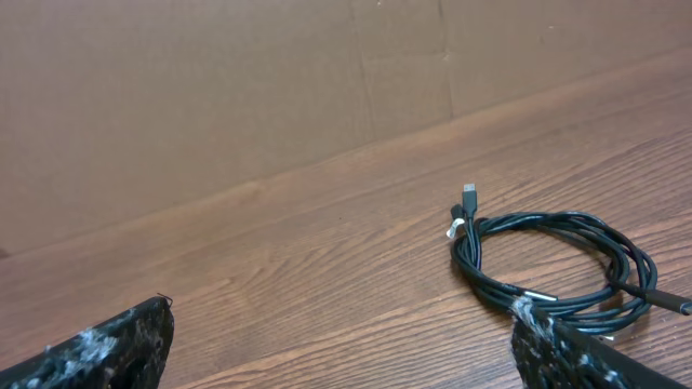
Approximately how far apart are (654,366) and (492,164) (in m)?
0.293

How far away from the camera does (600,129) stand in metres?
0.481

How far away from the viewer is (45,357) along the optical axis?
61 millimetres

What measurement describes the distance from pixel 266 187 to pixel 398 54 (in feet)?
1.017

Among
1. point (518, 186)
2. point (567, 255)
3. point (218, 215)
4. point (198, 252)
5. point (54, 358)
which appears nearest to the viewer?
point (54, 358)

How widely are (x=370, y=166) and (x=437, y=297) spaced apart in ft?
0.937

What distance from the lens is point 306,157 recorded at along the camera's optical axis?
0.624 meters

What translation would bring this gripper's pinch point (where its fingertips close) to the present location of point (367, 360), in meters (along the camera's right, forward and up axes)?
(0.016, 0.176, -0.094)

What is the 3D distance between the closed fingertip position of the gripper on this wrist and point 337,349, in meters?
0.212

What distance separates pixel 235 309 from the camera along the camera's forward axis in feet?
1.163

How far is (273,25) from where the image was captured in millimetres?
525

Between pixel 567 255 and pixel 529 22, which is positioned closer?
pixel 567 255

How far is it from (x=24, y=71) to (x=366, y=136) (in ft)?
1.680

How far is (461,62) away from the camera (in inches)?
23.81

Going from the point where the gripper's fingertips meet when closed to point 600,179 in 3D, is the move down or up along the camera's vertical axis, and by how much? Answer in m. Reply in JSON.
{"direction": "up", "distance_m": 0.051}

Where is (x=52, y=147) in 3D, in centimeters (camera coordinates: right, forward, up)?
(-45.6, 53.8, 7.4)

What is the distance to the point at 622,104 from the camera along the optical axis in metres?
0.528

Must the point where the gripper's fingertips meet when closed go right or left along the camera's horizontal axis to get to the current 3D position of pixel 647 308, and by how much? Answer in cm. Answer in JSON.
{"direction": "right", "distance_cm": 20.0}

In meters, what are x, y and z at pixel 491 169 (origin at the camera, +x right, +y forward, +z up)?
(0.190, 0.461, 0.034)

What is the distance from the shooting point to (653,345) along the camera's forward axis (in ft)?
0.752

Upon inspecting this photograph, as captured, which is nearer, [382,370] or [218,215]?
[382,370]

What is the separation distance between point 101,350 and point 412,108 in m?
0.608

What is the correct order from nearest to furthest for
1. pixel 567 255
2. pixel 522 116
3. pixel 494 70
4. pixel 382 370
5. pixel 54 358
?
pixel 54 358
pixel 382 370
pixel 567 255
pixel 522 116
pixel 494 70

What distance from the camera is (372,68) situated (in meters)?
0.580

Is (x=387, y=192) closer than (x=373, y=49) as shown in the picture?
Yes

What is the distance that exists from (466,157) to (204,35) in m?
0.422

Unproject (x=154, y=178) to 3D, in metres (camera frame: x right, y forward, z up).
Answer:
(-0.325, 0.589, 0.027)
